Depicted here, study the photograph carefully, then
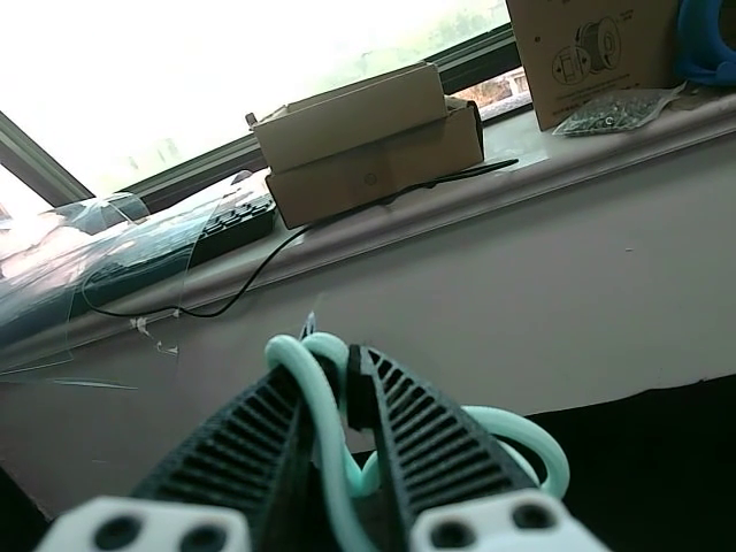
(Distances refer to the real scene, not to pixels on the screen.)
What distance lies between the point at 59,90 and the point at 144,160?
168mm

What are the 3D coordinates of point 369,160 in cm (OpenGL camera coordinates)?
(-0.9, 9.7, -43.5)

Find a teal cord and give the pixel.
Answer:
(328,403)

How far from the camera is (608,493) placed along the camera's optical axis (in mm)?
446

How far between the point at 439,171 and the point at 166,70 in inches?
24.40

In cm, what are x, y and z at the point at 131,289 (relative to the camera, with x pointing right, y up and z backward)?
(-25.0, -1.3, -52.5)

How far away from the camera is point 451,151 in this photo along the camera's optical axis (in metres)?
0.432

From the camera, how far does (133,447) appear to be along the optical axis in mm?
658

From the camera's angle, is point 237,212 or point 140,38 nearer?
point 237,212

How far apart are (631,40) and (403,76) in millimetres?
197

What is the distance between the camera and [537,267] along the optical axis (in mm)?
454

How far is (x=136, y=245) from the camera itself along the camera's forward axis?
22.28 inches

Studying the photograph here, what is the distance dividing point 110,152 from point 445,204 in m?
0.761

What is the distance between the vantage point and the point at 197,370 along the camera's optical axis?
1.895 feet

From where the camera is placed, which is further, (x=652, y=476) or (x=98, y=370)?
(x=98, y=370)

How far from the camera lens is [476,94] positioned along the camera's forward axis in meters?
0.761

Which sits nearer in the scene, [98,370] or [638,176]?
[638,176]

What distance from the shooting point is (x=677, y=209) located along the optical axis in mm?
416
